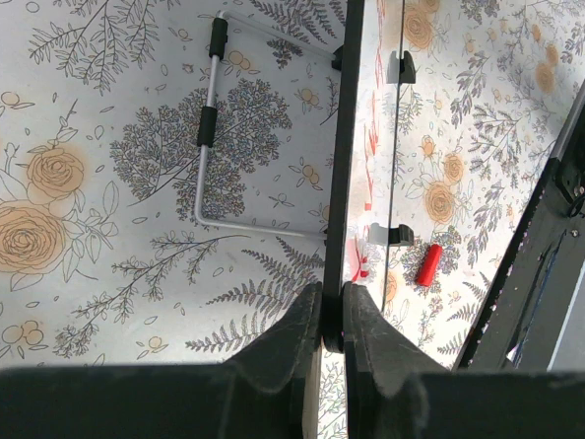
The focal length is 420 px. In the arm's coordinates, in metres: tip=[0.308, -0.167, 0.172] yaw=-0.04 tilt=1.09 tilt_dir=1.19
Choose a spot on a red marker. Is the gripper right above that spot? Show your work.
Red marker: at (432, 256)
Going straight down, the gripper lands at: (210, 293)
Error right in the image ≈ 0.201 m
Error up in the image ≈ 0.032 m
Image right, in the arm's axes = (cos(yaw), sin(yaw)) = (cos(-0.04), sin(-0.04)) = (0.999, -0.040)
Image up, in the arm's axes = (-sin(yaw), cos(yaw)) = (0.040, 0.999)
Move = error right × image right + error up × image up = 0.201 × (0.999, -0.040) + 0.032 × (0.040, 0.999) = (0.202, 0.024) m
Target = tip + move = (0.308, -0.167) + (0.202, 0.024) = (0.510, -0.143) m
Distance to move = √(0.202² + 0.024²) = 0.203 m
Lined up (within 0.02 m)? 0.203 ≥ 0.02, so no
